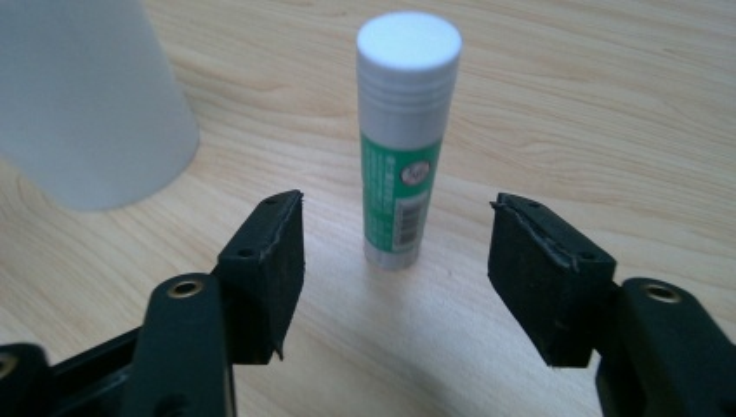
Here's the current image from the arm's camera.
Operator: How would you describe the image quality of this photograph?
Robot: The image is somewhat soft and grainy, although the main objects remain clearly recognizable.
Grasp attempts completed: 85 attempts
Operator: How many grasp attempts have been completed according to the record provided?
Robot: According to the record, 85 grasp attempts have been completed.
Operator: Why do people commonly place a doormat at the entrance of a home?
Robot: A doormat allows people to wipe dirt and moisture from their shoes before entering.
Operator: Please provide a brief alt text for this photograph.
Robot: Glue stick before an open gripper
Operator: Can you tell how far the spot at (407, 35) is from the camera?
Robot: ~9 centimeters
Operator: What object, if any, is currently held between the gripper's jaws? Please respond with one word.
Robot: Nothing
